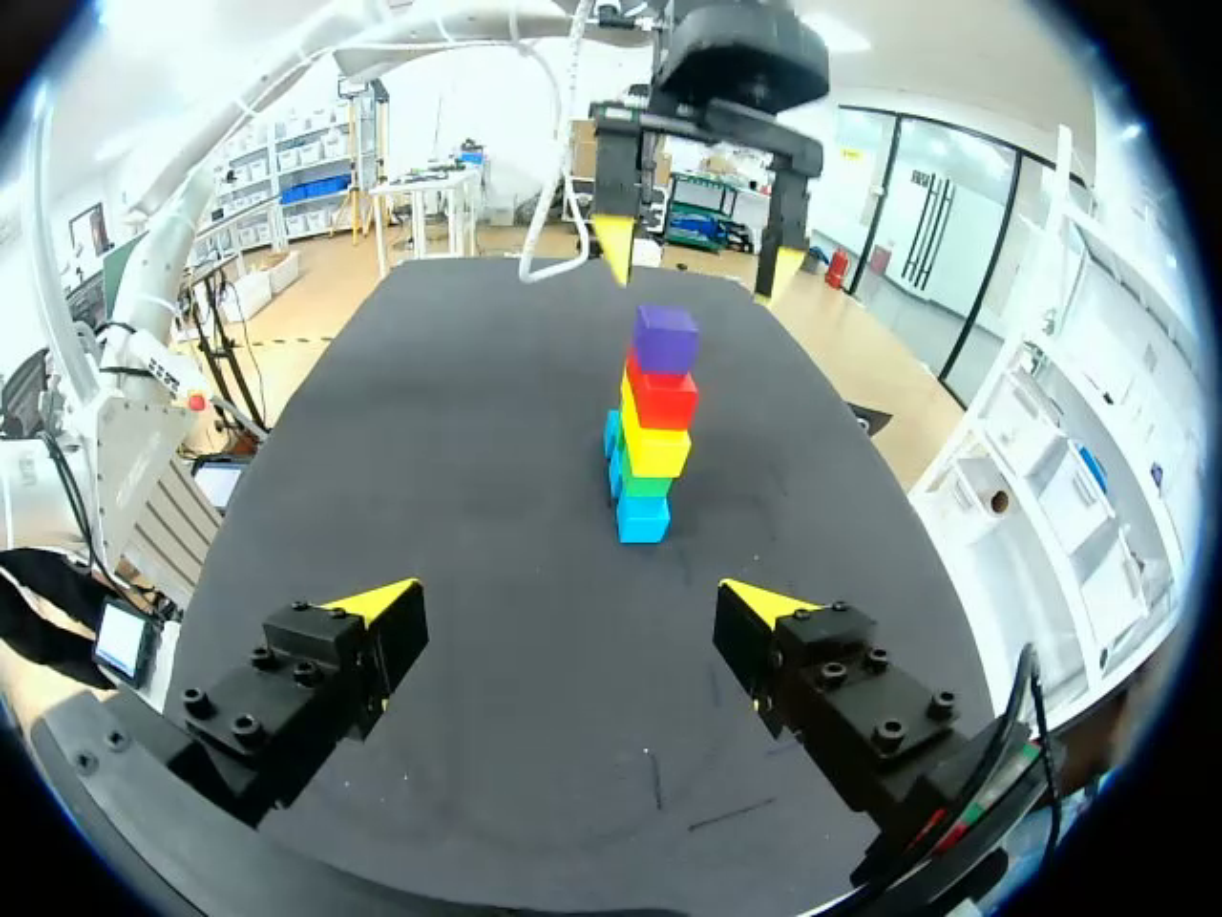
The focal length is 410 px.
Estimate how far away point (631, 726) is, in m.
0.189
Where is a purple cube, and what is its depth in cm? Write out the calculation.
Location: (663, 333)
Endpoints: (634, 341), (697, 341)
Span in pixels = 697 - 634 = 63 px
Physical span ~ 3.7 cm
Distance = focal length * physical span / span in pixels = 410 * 3.7 / 63 = 24.1 cm
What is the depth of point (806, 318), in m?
2.721
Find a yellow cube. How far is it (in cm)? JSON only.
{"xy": [655, 449], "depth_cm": 23.7}
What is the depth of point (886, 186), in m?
2.778
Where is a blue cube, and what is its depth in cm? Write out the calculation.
Location: (642, 516)
Endpoints: (617, 519), (669, 519)
Span in pixels = 669 - 617 = 52 px
Physical span ~ 3.5 cm
Distance = focal length * physical span / span in pixels = 410 * 3.5 / 52 = 27.6 cm
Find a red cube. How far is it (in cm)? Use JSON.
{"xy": [669, 400], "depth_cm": 22.9}
